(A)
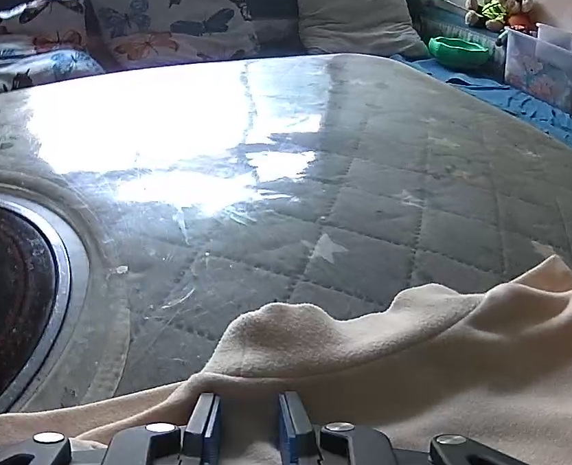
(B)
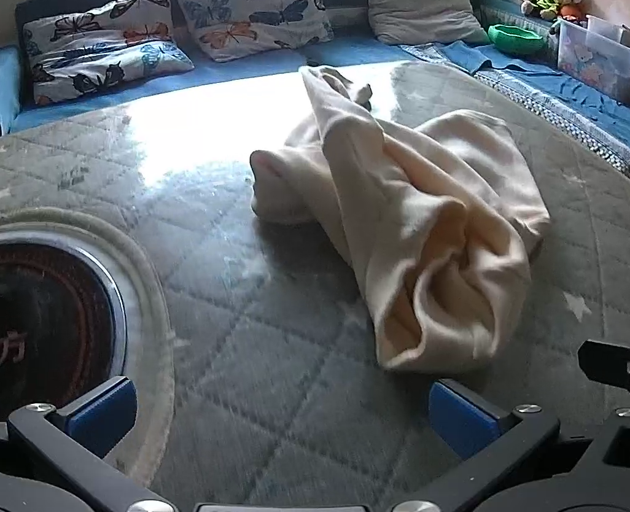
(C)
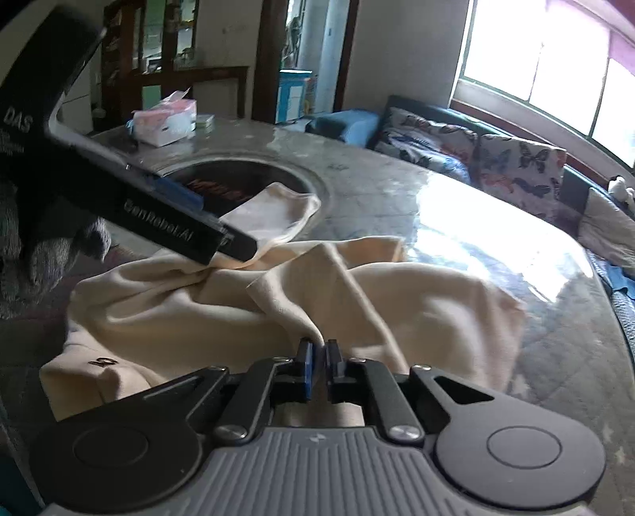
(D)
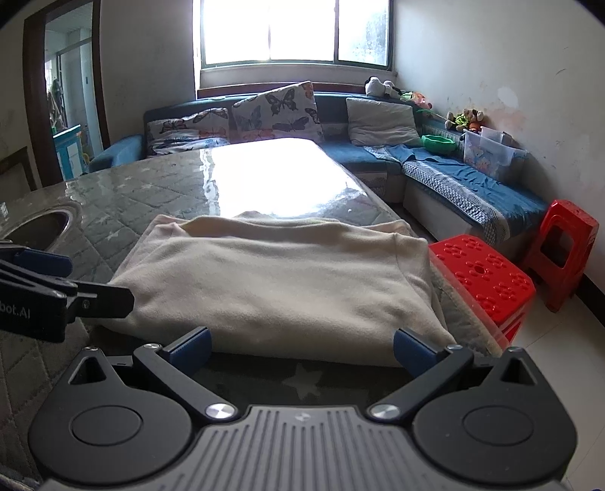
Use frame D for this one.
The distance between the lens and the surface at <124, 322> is 0.17 m.
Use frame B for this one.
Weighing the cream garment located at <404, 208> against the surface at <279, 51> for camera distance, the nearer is the cream garment located at <404, 208>.
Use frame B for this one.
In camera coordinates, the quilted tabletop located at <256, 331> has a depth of 0.24 m.
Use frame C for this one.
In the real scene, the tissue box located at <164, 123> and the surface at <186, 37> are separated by 3.26 m, point to point.
